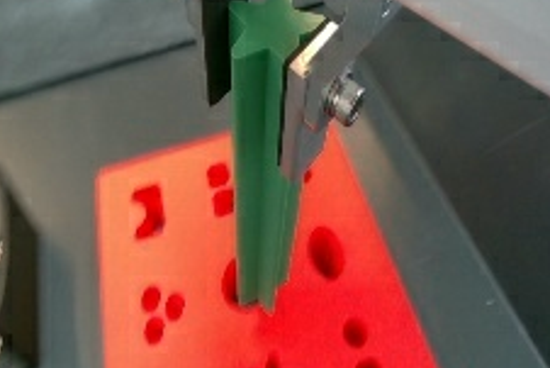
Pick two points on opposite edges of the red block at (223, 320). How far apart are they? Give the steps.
Actual span ~ 22.5 cm
Opposite edges: (106, 353), (395, 274)
Span in the image = sqrt((395 - 106)**2 + (353 - 274)**2) = 300 px
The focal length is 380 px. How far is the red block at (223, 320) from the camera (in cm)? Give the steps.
Depth = focal length * actual span / span in the image = 380 * 22.5 / 300 = 28.5 cm
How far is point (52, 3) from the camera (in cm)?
47.7
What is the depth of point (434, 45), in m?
0.389
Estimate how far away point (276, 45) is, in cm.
12.7
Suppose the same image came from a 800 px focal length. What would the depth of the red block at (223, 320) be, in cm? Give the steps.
Depth = focal length * actual span / span in the image = 800 * 22.5 / 300 = 60.0 cm
